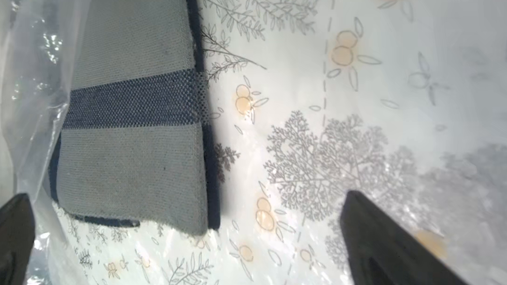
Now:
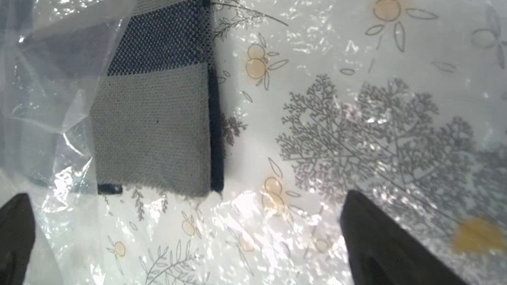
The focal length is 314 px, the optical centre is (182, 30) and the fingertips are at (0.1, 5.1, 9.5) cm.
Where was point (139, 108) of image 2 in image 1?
[150, 156]
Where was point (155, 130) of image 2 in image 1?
[163, 175]
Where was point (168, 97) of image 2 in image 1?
[172, 149]
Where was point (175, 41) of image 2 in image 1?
[174, 103]
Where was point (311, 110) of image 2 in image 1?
[289, 140]
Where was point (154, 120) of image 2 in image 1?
[162, 167]
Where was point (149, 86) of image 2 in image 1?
[157, 137]
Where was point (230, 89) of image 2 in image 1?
[224, 123]
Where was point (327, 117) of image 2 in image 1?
[302, 147]
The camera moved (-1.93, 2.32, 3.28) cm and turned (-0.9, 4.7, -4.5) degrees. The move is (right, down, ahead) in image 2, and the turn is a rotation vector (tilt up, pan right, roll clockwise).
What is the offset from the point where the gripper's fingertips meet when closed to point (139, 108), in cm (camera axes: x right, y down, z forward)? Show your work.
In image 1: (150, 156)
Lens distortion: small, but non-square pixels can throw off triangulation
Depth by eye ≈ 18.5 cm
Right of the camera ≈ -2.5 cm
Down from the camera ≈ 4.3 cm
From the fingertips = (right, down, depth) - fingertips = (-2.5, 4.3, 18.5) - (0.1, 5.1, 9.5) = (-2.6, -0.8, 9.0) cm
Would closing now pinch that exact spot? no
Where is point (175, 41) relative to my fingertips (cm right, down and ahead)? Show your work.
In image 1: (174, 103)
Lens distortion: small, but non-square pixels can throw off triangulation
Depth by eye ≈ 17.5 cm
Right of the camera = (x - centre x) * depth / focal length = (175 - 182) * 17.5 / 314 = -0.4 cm
Down from the camera = (y - centre y) * depth / focal length = (41 - 30) * 17.5 / 314 = 0.6 cm
From the fingertips = (right, down, depth) - fingertips = (-0.4, 0.6, 17.5) - (0.1, 5.1, 9.5) = (-0.5, -4.5, 8.0) cm
Would closing now pinch that exact spot? no
